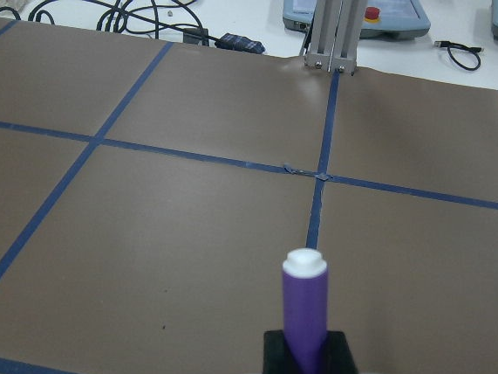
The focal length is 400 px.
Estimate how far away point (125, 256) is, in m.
0.344
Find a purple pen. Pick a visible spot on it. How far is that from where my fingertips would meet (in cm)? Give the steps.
Where the fingertips would meet: pixel (304, 356), depth ≈ 16.0 cm
Purple pen: pixel (303, 268), depth ≈ 13.5 cm
Ahead = object depth − fingertip depth = 13.5 − 16.0 = -2.5 cm
Right of the fingertips ≈ -0.2 cm
Down from the fingertips ≈ -3.8 cm
Straight-line distance = √(ahead² + right² + down²) = √((-2.5)² + (-0.2)² + (-3.8)²) = 4.6 cm
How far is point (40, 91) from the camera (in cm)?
49.2
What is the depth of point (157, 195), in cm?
39.2
